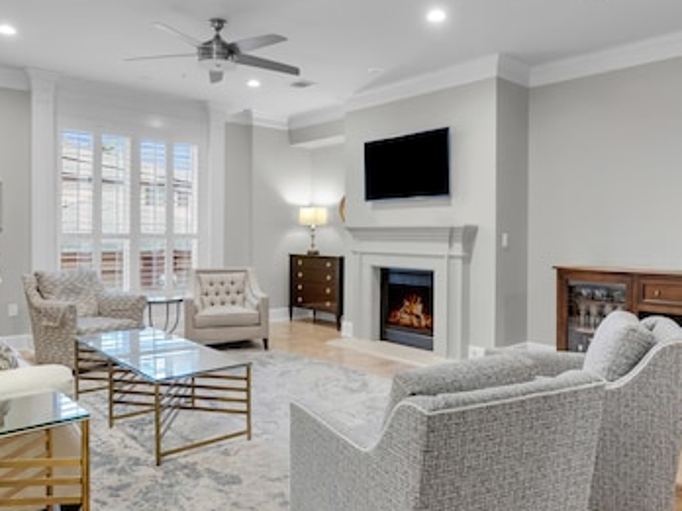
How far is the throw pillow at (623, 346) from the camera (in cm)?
231.8
